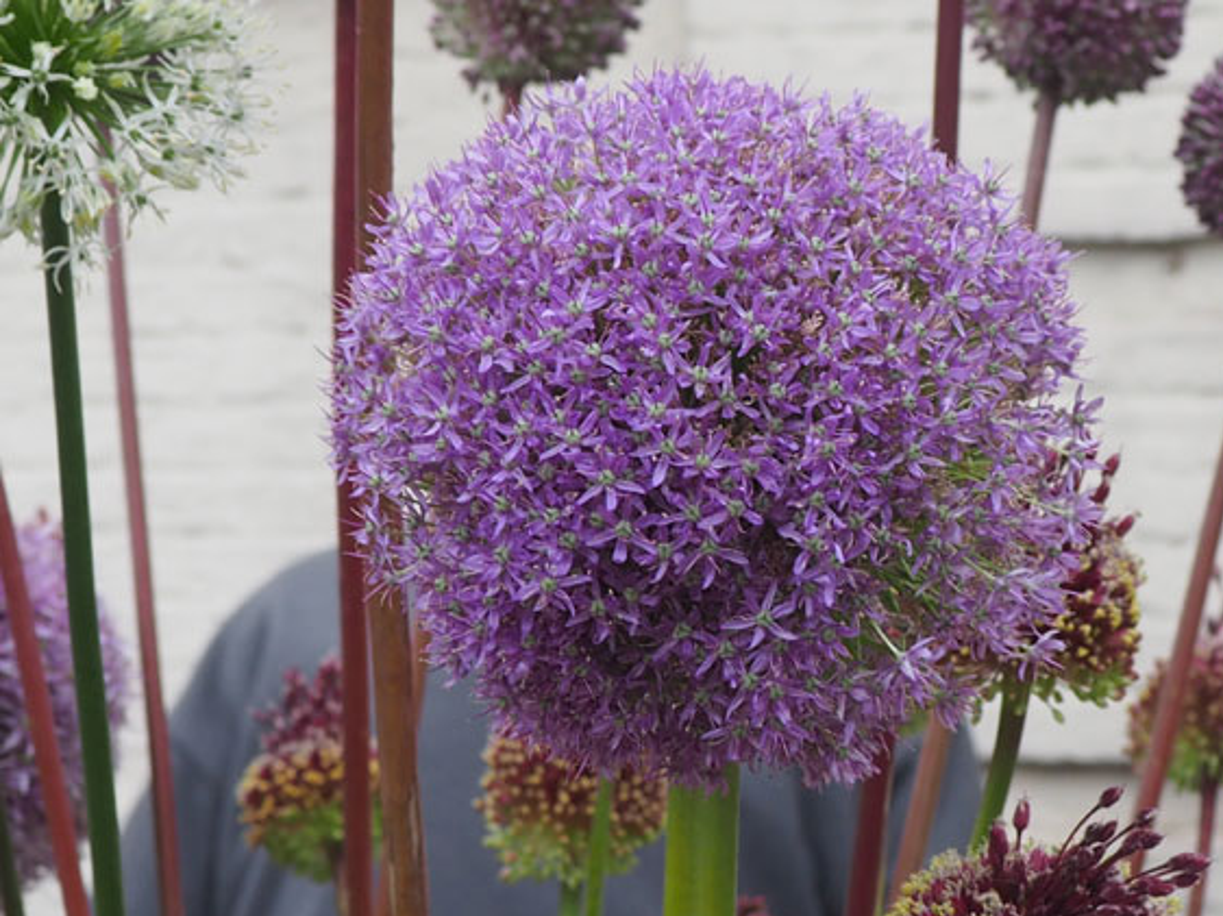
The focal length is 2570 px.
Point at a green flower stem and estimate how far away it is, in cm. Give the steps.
Location: (1004, 756)
Opposite edges: (976, 849), (1021, 679)
Apparent size = sqrt((1021 - 976)^2 + (849 - 679)^2) = 176 px
Real size ≈ 4.7 cm
Distance from the camera = focal length * real size / apparent size = 2570 * 4.7 / 176 = 68.6 cm
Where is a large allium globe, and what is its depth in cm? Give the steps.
Location: (714, 425)
Opposite edges: (342, 333), (1093, 516)
Apparent size = sqrt((1093 - 342)^2 + (516 - 333)^2) = 773 px
Real size ≈ 17.3 cm
Distance from the camera = focal length * real size / apparent size = 2570 * 17.3 / 773 = 57.5 cm
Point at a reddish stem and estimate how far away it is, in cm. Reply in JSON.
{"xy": [1208, 551], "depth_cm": 77.4}
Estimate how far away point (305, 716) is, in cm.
86.6
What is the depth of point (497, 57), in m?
0.847
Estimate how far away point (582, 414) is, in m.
0.562
